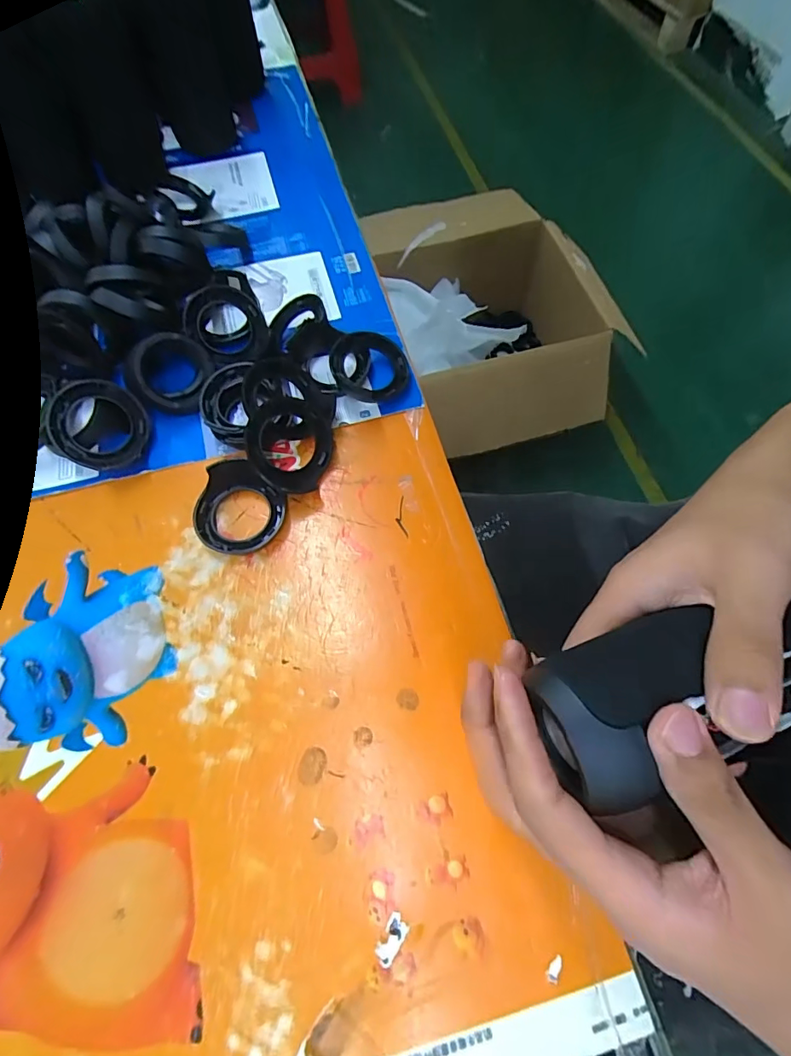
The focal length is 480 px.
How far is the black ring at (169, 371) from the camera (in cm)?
36.6
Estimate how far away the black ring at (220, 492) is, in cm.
33.8
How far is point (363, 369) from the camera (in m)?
0.370
